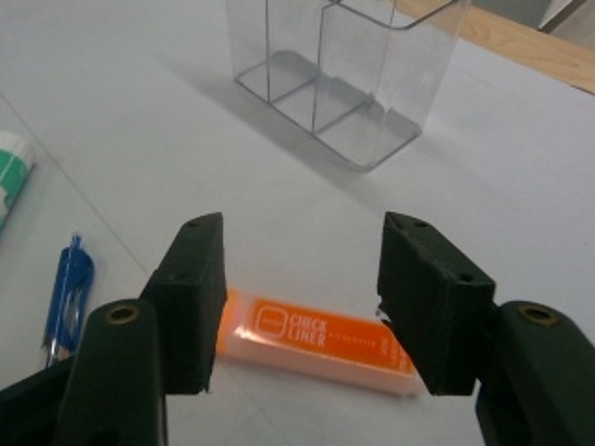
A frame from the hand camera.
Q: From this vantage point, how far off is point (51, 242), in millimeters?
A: Around 200 millimeters.
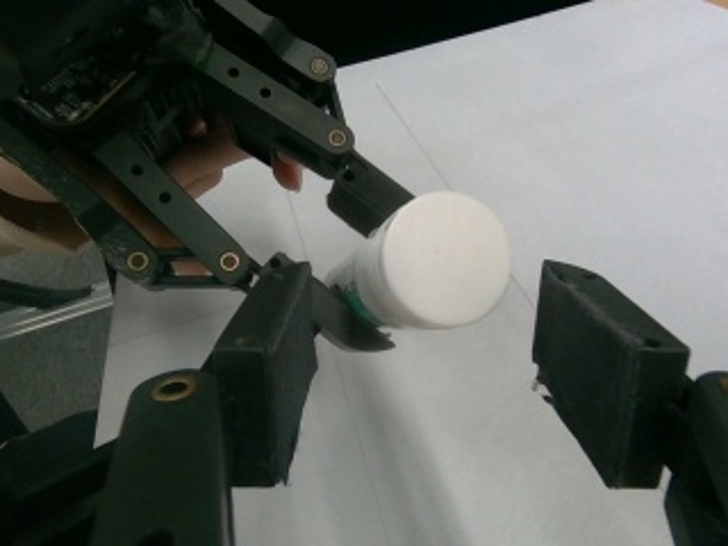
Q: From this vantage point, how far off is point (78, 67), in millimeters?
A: Around 126 millimeters.
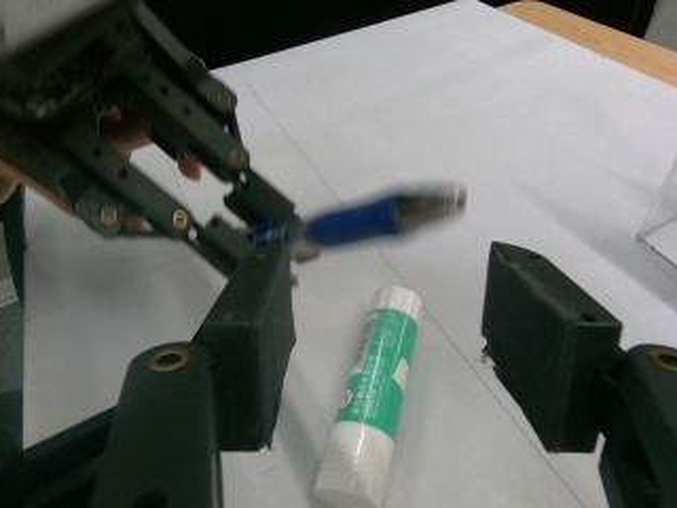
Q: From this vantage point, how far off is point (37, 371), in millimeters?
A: Around 240 millimeters.
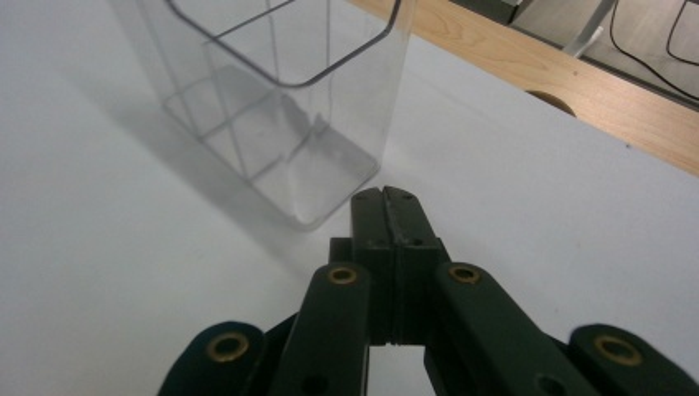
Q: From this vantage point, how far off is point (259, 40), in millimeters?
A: Around 181 millimeters.
